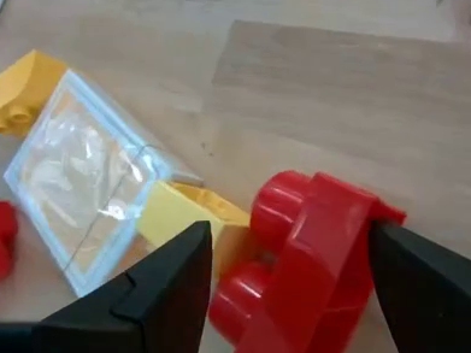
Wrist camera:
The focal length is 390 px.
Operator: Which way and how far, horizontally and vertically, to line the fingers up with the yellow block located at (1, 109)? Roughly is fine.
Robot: 14 cm to the left, 2 cm up
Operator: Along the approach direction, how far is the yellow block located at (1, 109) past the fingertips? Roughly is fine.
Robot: About 9 cm
